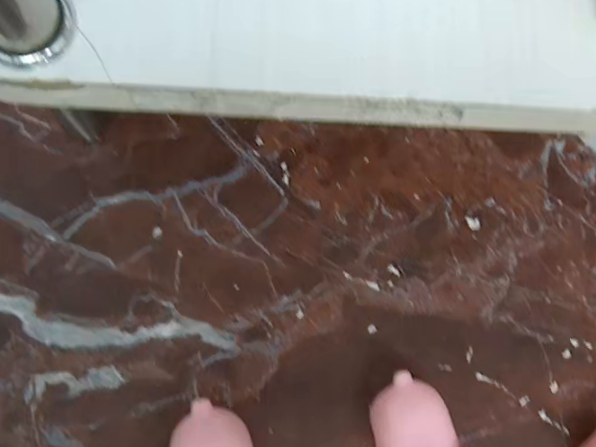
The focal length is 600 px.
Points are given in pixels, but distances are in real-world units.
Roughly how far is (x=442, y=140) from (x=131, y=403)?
0.560 feet

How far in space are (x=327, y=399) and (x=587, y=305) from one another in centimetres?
12.1

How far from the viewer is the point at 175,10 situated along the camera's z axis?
21.6 cm

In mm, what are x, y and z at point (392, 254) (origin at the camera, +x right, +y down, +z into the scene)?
(42, 13, 262)

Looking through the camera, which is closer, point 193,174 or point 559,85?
point 559,85

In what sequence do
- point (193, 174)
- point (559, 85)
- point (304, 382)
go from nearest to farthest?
point (559, 85)
point (304, 382)
point (193, 174)

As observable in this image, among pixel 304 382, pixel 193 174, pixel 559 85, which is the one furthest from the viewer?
pixel 193 174

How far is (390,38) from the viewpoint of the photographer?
21.6 centimetres

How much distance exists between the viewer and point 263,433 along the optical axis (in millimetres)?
241

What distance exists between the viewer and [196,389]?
0.803 ft

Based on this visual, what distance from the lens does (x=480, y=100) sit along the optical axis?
21.2 cm

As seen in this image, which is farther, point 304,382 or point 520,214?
point 520,214

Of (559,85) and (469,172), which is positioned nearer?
(559,85)

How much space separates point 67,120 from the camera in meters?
0.268

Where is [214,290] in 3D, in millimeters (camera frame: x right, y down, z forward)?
(-34, 26, 255)

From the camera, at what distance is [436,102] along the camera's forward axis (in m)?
0.211

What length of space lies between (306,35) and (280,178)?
0.232 feet

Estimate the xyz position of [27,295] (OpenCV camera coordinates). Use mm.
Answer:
(-108, 27, 252)

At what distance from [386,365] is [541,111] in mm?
112

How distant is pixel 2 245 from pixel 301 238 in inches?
4.84

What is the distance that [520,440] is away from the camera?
0.244 meters

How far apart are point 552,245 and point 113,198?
0.194 m

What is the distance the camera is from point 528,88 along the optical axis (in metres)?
0.214
